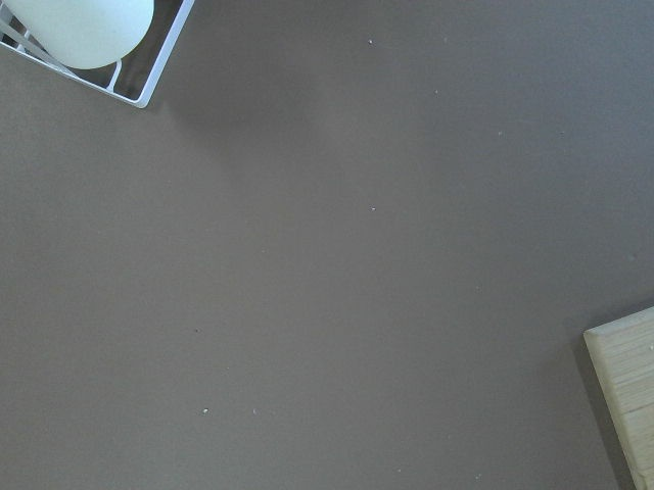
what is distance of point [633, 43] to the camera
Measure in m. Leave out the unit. 0.377
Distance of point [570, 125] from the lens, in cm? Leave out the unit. 37.4
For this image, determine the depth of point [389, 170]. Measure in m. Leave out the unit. 0.372
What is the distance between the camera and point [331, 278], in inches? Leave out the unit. 14.5
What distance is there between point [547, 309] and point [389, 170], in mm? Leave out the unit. 163
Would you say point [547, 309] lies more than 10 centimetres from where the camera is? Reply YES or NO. YES
